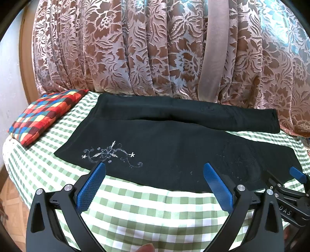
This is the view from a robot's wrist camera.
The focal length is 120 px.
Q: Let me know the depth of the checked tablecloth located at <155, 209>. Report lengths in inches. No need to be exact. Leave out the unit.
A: 7
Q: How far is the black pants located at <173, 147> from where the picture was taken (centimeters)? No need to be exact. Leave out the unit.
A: 27
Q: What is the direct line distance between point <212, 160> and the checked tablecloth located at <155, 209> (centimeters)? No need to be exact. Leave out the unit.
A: 16
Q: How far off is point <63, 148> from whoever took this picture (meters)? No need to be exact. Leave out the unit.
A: 0.27
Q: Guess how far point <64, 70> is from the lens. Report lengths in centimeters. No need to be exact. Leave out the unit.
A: 48
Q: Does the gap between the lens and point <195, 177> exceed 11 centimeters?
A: Yes
